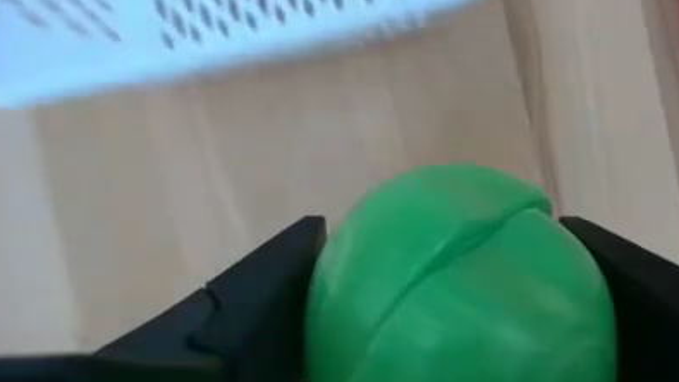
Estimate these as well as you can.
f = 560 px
(1) Tell me the distance between the camera and the spot at (382, 329). A rough figure will do.
Solution: 69 mm
(2) The spot at (241, 73) — depth? A rough figure will do.
Solution: 208 mm
(3) How far does the spot at (664, 169) lie from the point of view of this shot? A rough figure will do.
Solution: 186 mm
